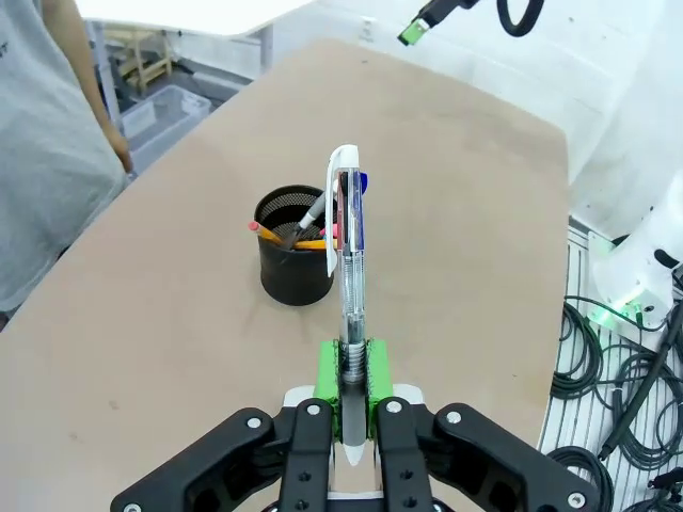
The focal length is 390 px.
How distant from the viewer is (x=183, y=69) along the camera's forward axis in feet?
7.141

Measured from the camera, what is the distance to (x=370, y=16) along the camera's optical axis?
1.547m

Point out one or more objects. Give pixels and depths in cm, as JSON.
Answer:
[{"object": "silver-white pen", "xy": [349, 280], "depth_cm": 13.4}]

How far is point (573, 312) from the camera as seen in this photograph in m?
0.598

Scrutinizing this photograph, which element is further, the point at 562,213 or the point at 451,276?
the point at 562,213

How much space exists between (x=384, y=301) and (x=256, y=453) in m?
0.330

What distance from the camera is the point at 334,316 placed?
1.315 ft

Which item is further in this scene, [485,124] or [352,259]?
[485,124]

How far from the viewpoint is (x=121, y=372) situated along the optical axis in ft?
1.093

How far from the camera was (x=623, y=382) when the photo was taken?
525mm

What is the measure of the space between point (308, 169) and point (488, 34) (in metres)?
1.357

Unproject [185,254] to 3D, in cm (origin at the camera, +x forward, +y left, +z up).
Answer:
(42.1, 17.9, 0.8)

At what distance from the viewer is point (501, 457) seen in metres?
0.082

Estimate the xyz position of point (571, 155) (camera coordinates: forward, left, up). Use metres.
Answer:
(1.517, -1.061, 0.490)

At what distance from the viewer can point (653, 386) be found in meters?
0.525

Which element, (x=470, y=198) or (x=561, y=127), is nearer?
(x=470, y=198)

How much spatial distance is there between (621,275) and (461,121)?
0.409m

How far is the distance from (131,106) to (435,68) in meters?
1.597
